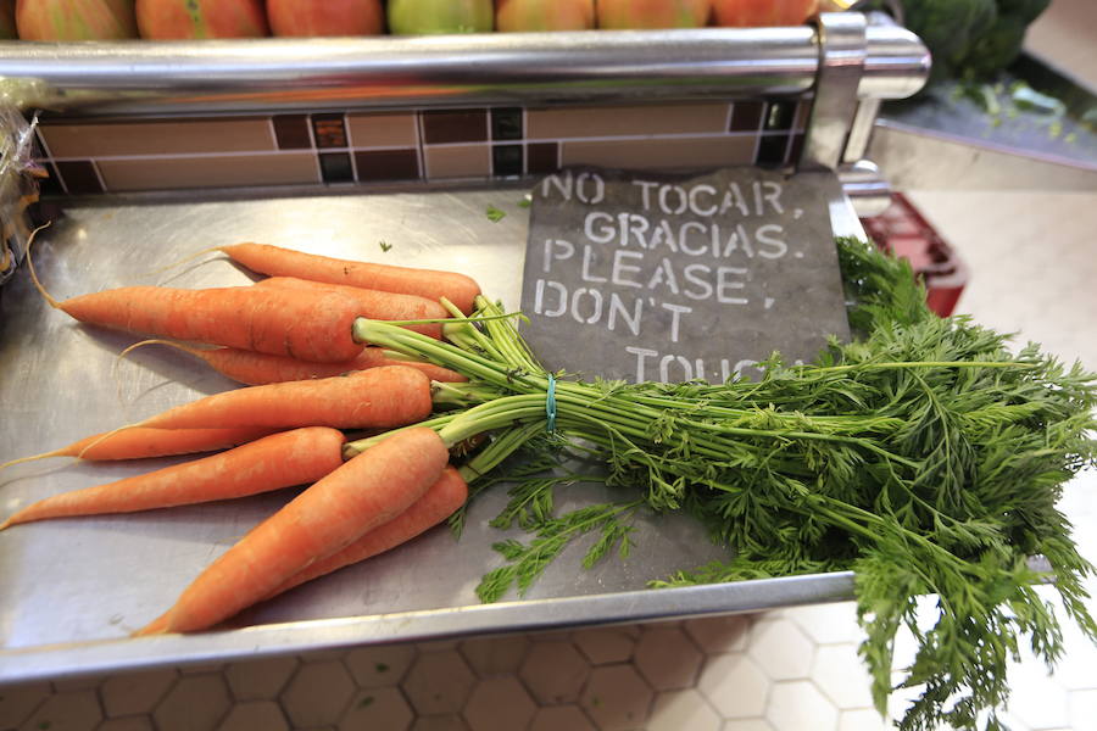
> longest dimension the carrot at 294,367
roughly 18.7 cm
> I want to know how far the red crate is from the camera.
roughly 75.6 cm
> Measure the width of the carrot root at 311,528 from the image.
roughly 3.0 cm
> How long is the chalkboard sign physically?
roughly 18.9 cm
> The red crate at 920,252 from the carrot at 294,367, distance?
roughly 54.2 cm
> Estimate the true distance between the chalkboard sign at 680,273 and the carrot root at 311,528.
roughly 26.6 cm
